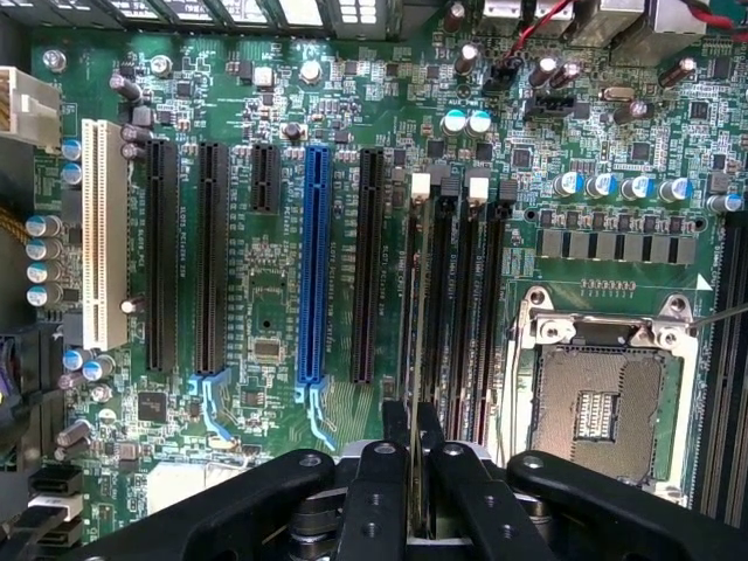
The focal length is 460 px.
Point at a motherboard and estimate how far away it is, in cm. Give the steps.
Pixel: (295, 234)
Opposite edges: (34, 285), (722, 245)
Apparent size = √((722 − 34)² + (285 − 245)²) = 689 px
Real size ≈ 27.4 cm
Depth = focal length × real size / apparent size = 460 × 27.4 / 689 = 18.3 cm
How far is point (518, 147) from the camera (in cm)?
17.9
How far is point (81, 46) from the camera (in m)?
0.178
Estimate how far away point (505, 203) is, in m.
0.166
